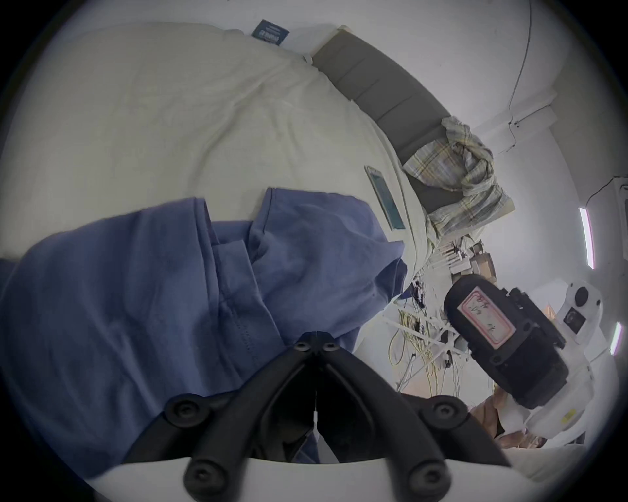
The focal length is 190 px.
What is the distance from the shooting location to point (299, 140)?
0.25 metres

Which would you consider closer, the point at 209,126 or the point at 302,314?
the point at 302,314

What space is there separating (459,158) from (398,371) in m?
1.36

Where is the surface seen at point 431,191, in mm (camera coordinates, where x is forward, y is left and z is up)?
(509, -382, 197)

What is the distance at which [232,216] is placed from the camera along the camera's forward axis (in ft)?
0.49

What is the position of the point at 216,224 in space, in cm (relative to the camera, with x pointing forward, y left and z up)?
(13.3, 7.7, 2.1)

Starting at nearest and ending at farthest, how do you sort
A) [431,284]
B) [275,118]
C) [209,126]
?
[209,126] → [275,118] → [431,284]

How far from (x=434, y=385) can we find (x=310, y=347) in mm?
2147

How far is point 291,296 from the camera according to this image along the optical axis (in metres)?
0.13

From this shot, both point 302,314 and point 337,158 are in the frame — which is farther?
point 337,158

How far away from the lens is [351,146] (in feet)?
1.25

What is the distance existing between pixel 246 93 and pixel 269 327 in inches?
12.65

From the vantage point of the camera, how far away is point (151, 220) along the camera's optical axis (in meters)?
0.10

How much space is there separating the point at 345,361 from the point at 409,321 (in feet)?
5.34

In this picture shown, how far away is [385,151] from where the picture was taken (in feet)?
1.68

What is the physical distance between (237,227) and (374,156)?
0.45m

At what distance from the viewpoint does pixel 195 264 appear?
0.10 meters

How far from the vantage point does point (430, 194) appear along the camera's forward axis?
1.696 feet

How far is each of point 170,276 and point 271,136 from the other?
214mm

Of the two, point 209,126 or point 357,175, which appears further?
point 357,175

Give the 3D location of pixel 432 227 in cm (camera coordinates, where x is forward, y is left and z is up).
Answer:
(52.1, -38.1, 7.6)

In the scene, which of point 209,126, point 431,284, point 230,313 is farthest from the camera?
point 431,284

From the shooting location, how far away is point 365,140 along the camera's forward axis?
1.495 ft
